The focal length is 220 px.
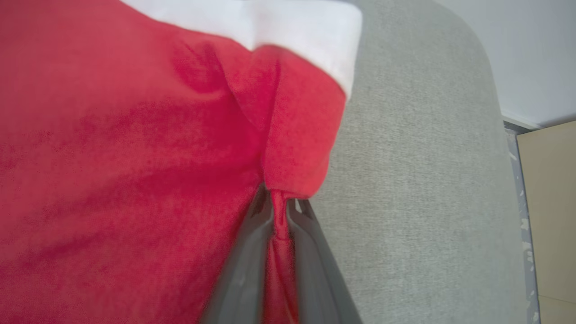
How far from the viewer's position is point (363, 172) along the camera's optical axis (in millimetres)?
127

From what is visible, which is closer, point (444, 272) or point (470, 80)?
point (444, 272)

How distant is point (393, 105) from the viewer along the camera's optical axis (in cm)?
14.5

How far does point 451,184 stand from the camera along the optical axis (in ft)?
0.502

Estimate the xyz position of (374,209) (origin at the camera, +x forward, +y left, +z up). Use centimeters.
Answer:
(12.7, -5.0, -1.8)

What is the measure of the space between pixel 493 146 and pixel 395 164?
0.116 meters

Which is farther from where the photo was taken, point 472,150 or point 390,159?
point 472,150

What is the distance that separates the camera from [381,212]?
12.9cm

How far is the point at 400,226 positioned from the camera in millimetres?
133

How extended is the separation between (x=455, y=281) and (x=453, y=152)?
0.091m

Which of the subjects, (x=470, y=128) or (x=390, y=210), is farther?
(x=470, y=128)

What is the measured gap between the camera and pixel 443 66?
0.174 m

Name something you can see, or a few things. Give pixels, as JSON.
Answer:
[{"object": "beige floor", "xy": [549, 202]}]

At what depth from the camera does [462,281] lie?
145mm

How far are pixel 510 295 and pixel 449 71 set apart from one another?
18.8 centimetres

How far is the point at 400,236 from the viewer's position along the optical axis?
0.431 feet

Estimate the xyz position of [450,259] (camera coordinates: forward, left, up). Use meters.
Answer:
(0.143, -0.108, -0.055)

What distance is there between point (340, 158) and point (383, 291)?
0.080 meters
